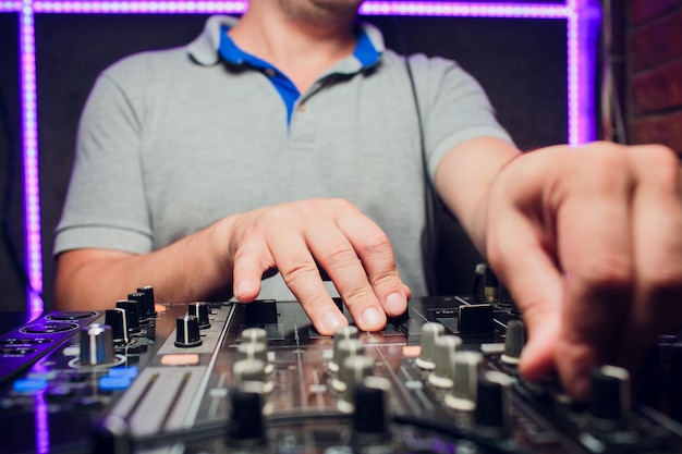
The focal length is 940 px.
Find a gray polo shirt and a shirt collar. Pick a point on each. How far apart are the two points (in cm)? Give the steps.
Gray polo shirt: at (251, 147), depth ~ 109.4 cm
Shirt collar: at (346, 65), depth ~ 113.6 cm
Offset across the image ~ 15.2 cm
Depth offset = 113.6 - 109.4 = 4.2 cm
Total distance = sqrt(offset across the image**2 + depth offset**2) = sqrt(15.2**2 + 4.2**2) = 15.8 cm
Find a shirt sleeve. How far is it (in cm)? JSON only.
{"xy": [108, 169], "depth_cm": 107.7}
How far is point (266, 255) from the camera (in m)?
0.800
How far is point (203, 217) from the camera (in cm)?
107.8
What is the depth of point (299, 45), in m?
1.167
